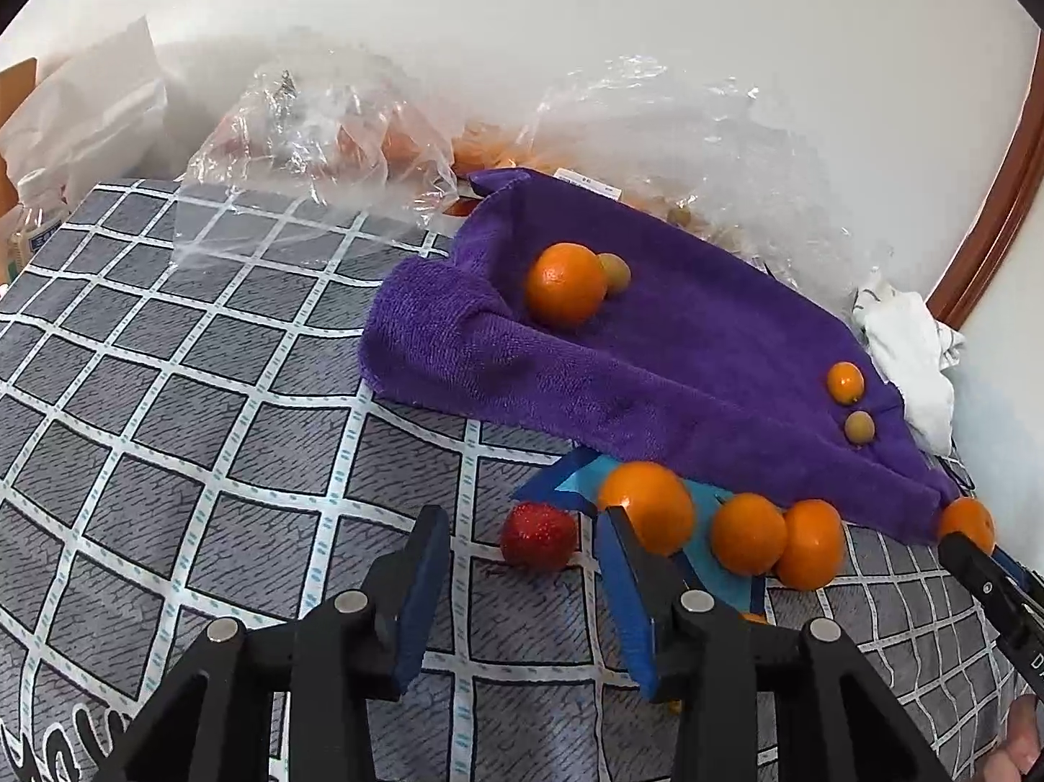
**Question:** Estimate the distance between the camera and the small orange fruit seen at [568, 276].
A. 36 centimetres
B. 66 centimetres
C. 121 centimetres
D. 19 centimetres
**Answer:** D

**Question:** Using depth, how far is the small orange fruit seen at [568, 276] from the purple towel seen at [700, 371]?
A. 10 centimetres
B. 6 centimetres
C. 3 centimetres
**Answer:** A

**Question:** Estimate the red strawberry's real width, not how big it looks in the image.
A. 4 centimetres
B. 2 centimetres
C. 13 centimetres
D. 7 centimetres
**Answer:** B

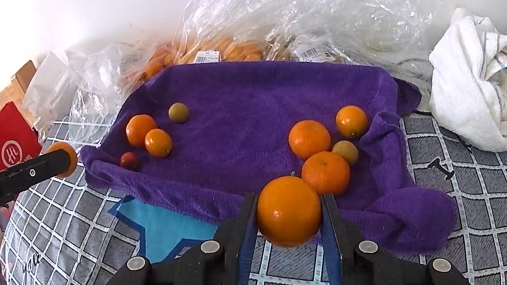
**Question:** Estimate the distance between the camera and the purple towel.
A. 4 centimetres
B. 8 centimetres
C. 27 centimetres
D. 14 centimetres
**Answer:** C

**Question:** Using depth, how far is the purple towel seen at [231, 145] from the round orange seen at [289, 212]?
A. 18 centimetres
B. 30 centimetres
**Answer:** A

**Question:** Estimate the round orange seen at [289, 212]'s real width, not how big it looks in the image.
A. 1 centimetre
B. 3 centimetres
**Answer:** B

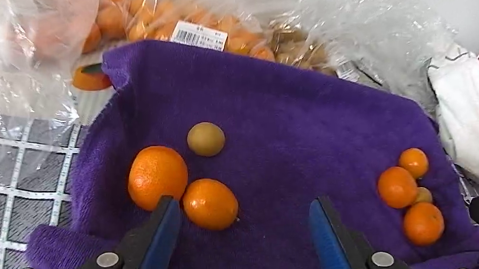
**Question:** Estimate the distance between the camera and the purple towel.
A. 195 centimetres
B. 102 centimetres
C. 53 centimetres
D. 28 centimetres
**Answer:** D

**Question:** Using depth, how far is the small greenish-brown round fruit seen at [205, 137] from the purple towel seen at [303, 135]?
A. 10 centimetres
B. 6 centimetres
**Answer:** A

**Question:** Estimate the small greenish-brown round fruit seen at [205, 137]'s real width, not how big it looks in the image.
A. 3 centimetres
B. 1 centimetre
C. 11 centimetres
D. 6 centimetres
**Answer:** A

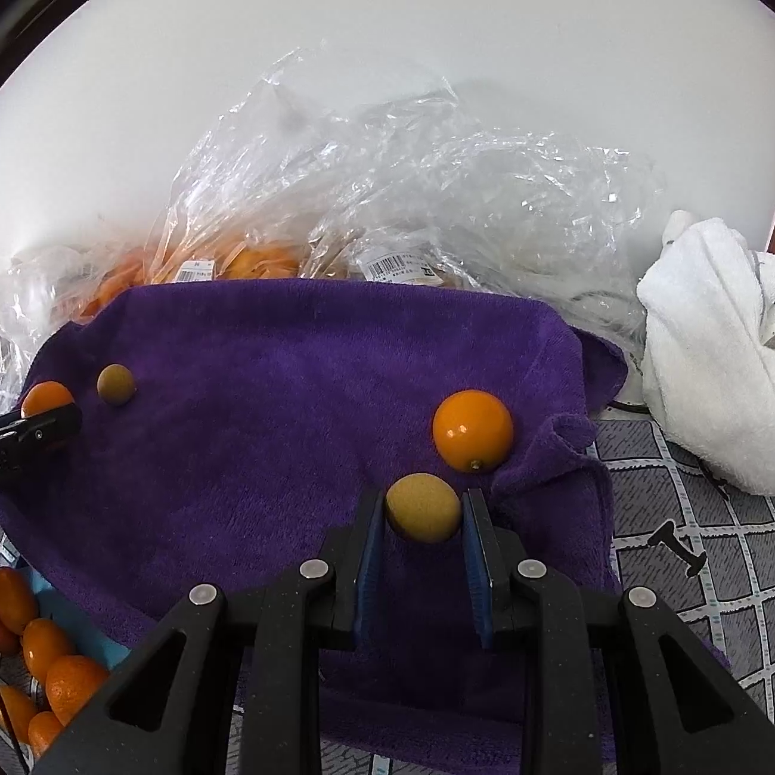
**Question:** Estimate the distance between the camera and the white cloth.
A. 13 centimetres
B. 9 centimetres
C. 19 centimetres
D. 6 centimetres
**Answer:** A

**Question:** Using depth, how far is the white cloth seen at [725, 391] from the yellow-brown round fruit seen at [423, 507]?
A. 21 centimetres
B. 11 centimetres
C. 15 centimetres
**Answer:** C

**Question:** Estimate the small orange fruit seen at [473, 434]'s real width, not how big it looks in the image. Give it in centimetres. A rough figure will do.
**Answer:** 3 centimetres

